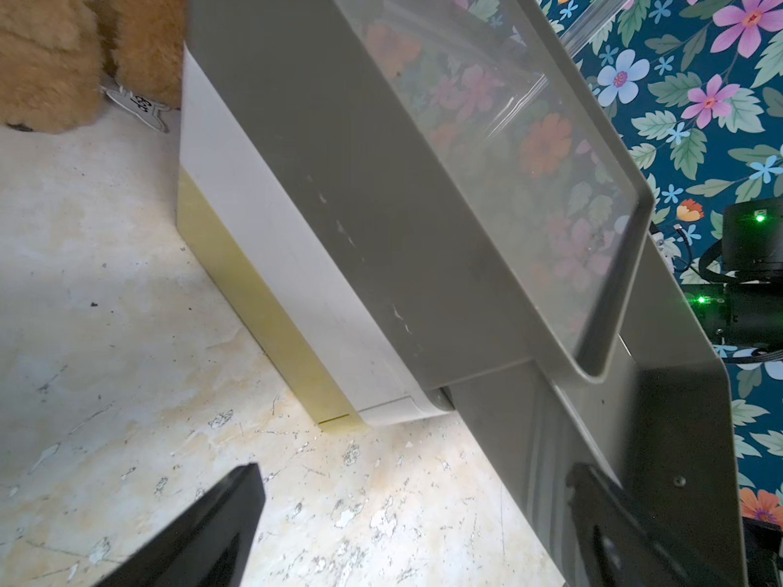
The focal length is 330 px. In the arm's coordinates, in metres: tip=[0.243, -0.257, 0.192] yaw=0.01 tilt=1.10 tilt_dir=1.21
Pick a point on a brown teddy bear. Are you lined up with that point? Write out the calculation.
Brown teddy bear: at (46, 50)
Where the gripper would land if it went straight down: (269, 487)
Gap right in the picture ≈ -0.175 m
Gap up in the picture ≈ 0.198 m
Picture right, in the arm's axes = (cos(yaw), sin(yaw)) = (cos(0.01), sin(0.01)) = (1.000, 0.010)
Picture up, in the arm's axes = (-sin(yaw), cos(yaw)) = (-0.010, 1.000)
Move = gap right * picture right + gap up * picture up = -0.175 * (1.000, 0.010) + 0.198 * (-0.010, 1.000) = (-0.177, 0.196) m
Target = tip + move = (0.243, -0.257) + (-0.177, 0.196) = (0.066, -0.061) m
Distance to move = sqrt((-0.177)^2 + 0.196^2) = 0.264 m
Lined up (within 0.02 m)? 0.264 >= 0.02, so no
